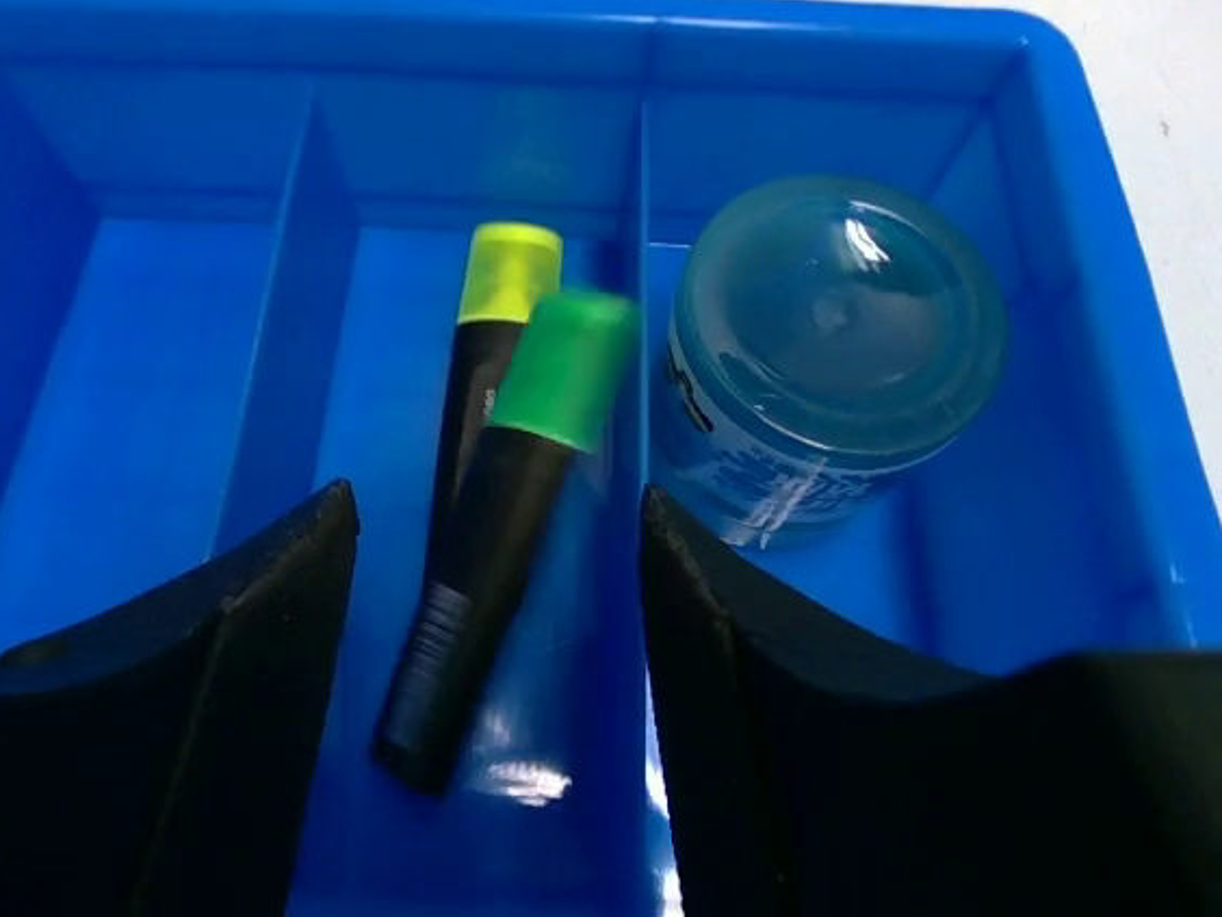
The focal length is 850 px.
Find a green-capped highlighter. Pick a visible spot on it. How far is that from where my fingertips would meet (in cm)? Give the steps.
Where the fingertips would meet: pixel (493, 504), depth ≈ 14.9 cm
Green-capped highlighter: pixel (575, 352), depth ≈ 19.3 cm
Forward = object depth - fingertip depth = 19.3 - 14.9 = 4.4 cm
Right of the fingertips ≈ 1.7 cm
Down from the fingertips ≈ -3.0 cm
Straight-line distance = √(forward² + right² + down²) = √(4.4² + 1.7² + (-3.0)²) = 5.6 cm
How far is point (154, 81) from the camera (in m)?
0.209
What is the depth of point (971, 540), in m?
0.186
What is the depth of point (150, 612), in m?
0.090
